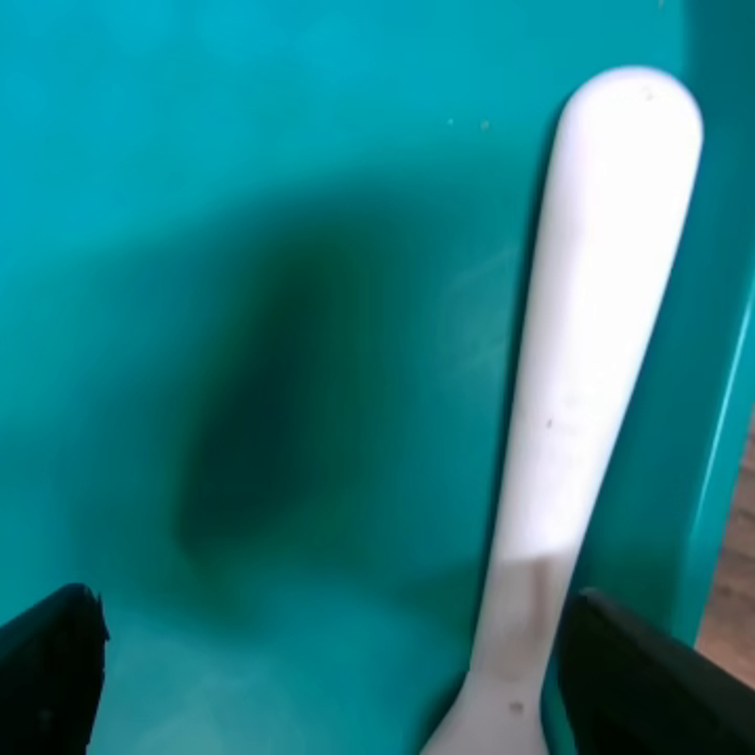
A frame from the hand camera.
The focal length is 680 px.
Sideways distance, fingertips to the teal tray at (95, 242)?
4.2 centimeters left

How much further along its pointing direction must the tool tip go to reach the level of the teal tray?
roughly 4.8 centimeters

